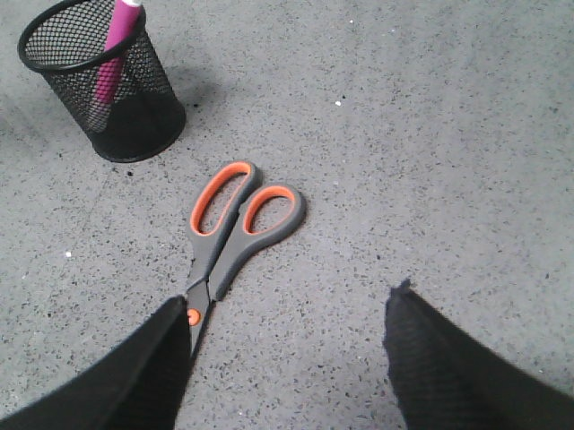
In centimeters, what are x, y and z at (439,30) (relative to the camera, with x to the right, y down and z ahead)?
(13.3, -15.7, 39.5)

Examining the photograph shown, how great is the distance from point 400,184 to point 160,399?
0.244 metres

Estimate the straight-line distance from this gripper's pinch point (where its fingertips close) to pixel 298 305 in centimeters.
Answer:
15.1

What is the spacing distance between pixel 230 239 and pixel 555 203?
20.7 centimetres

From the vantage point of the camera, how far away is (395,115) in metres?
0.343

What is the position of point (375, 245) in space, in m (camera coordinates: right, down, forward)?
(0.054, 0.026, 0.280)

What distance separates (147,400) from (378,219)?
0.228 m

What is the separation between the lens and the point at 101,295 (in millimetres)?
292

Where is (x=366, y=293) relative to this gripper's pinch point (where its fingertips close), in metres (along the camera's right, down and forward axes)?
(0.045, 0.021, 0.146)

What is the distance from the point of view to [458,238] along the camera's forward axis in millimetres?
274

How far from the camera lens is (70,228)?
329 millimetres

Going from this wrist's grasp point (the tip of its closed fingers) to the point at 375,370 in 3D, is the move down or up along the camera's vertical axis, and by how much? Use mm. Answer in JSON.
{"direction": "down", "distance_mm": 57}

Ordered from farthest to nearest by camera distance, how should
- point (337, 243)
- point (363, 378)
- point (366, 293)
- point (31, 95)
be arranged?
point (31, 95) → point (337, 243) → point (366, 293) → point (363, 378)

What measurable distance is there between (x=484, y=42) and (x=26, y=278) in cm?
40.2

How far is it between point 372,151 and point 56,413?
0.285m

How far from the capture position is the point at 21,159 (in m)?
0.383

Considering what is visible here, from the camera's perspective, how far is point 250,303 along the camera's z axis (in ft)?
0.891

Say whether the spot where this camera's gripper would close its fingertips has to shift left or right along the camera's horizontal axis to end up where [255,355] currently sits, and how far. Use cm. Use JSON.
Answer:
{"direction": "left", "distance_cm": 2.1}

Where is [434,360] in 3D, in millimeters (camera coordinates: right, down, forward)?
(27, 29, 84)

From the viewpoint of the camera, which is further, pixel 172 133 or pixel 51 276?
pixel 172 133

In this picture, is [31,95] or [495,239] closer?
[495,239]

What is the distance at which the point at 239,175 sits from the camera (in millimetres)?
332

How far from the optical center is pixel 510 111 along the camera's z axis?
32.7 cm

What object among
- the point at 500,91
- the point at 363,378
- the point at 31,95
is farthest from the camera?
the point at 31,95

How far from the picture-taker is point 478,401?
0.066 meters

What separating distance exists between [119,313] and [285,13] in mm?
330

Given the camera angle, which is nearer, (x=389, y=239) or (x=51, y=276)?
(x=389, y=239)
